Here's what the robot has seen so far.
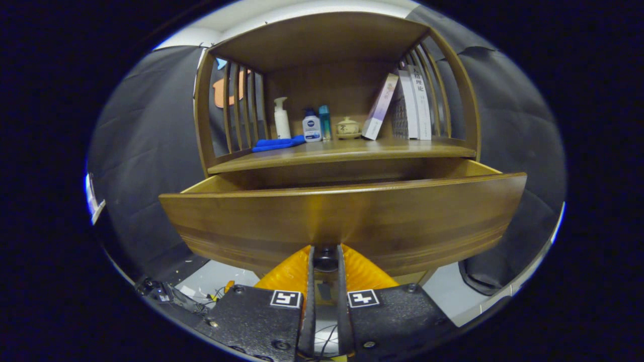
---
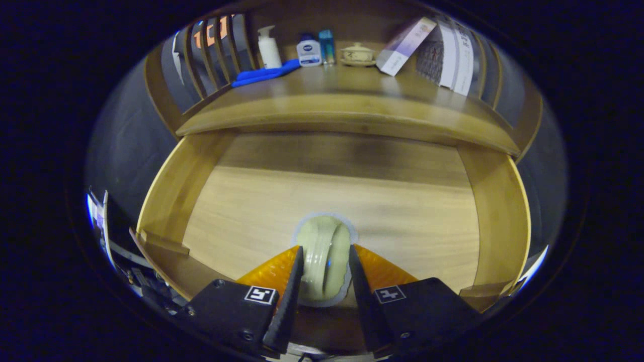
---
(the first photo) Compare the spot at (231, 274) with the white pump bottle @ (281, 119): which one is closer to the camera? The closer one is the white pump bottle @ (281, 119).
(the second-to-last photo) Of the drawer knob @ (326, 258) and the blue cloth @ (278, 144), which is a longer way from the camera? The blue cloth is further.
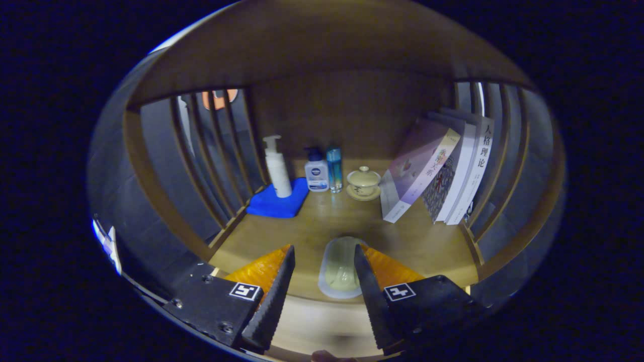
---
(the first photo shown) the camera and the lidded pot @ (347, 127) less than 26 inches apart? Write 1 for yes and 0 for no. 1
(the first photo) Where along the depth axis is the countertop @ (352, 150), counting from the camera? About 9.8 inches from the camera.
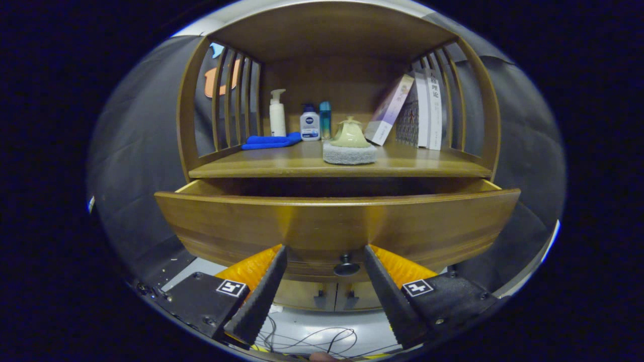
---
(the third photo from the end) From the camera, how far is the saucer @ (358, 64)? Roughly 10.3 inches.
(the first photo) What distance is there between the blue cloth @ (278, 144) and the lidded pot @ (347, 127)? Somewhere around 8.5 inches.
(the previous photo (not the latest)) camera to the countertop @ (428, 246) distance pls Approximately 9.3 inches.
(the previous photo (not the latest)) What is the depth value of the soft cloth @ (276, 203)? Depth: 14.7 inches.
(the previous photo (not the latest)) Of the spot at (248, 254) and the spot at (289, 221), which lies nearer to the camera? The spot at (248, 254).
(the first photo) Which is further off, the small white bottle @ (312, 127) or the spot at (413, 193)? It would be the small white bottle @ (312, 127).
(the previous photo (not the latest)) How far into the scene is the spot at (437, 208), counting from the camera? Around 11.2 inches.
